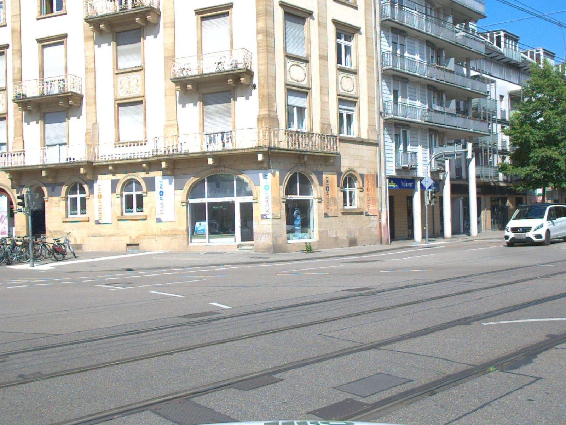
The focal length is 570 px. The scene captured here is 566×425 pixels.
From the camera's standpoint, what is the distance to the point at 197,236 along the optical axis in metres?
28.8

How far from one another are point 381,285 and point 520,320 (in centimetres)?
485

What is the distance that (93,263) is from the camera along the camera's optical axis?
82.8 ft

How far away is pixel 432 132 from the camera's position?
37.9 meters

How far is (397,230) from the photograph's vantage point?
136ft

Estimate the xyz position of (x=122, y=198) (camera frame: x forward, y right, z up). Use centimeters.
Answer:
(3007, -845, 71)

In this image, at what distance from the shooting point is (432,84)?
3754 cm

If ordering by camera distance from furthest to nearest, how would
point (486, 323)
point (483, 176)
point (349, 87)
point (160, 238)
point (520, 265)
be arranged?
point (483, 176) → point (349, 87) → point (160, 238) → point (520, 265) → point (486, 323)

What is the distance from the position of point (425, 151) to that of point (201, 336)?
104 feet

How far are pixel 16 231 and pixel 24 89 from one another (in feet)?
25.2

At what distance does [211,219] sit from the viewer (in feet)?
109

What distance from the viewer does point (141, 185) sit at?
2942 centimetres

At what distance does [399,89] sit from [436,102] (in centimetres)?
489

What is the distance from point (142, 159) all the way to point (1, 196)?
34.4ft

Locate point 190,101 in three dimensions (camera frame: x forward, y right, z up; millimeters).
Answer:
(28540, -4628, 5299)

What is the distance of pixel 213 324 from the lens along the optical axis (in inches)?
333

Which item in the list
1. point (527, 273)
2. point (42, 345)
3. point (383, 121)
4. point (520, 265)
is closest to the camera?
point (42, 345)

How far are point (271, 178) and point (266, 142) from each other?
1.74m

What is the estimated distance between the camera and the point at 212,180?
2823 centimetres

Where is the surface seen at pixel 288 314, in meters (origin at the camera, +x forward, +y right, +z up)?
(9.02, 0.09, -1.53)

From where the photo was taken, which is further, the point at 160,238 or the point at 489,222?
the point at 489,222

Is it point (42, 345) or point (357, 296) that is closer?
point (42, 345)

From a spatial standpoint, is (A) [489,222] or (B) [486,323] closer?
(B) [486,323]
